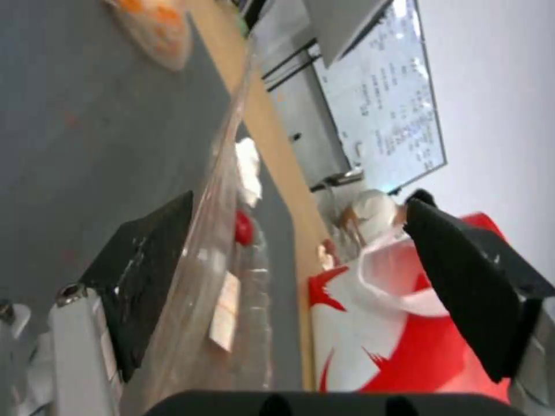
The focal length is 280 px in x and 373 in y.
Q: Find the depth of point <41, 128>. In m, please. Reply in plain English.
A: The depth is 0.153 meters.
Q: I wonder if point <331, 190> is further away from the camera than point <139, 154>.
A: Yep.
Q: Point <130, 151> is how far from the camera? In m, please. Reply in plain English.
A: The depth is 0.210 meters.
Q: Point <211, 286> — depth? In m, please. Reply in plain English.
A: Roughly 0.236 meters.
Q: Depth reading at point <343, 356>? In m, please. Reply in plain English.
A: 0.371 meters.
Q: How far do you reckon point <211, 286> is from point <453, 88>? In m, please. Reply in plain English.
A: Just about 3.143 meters.
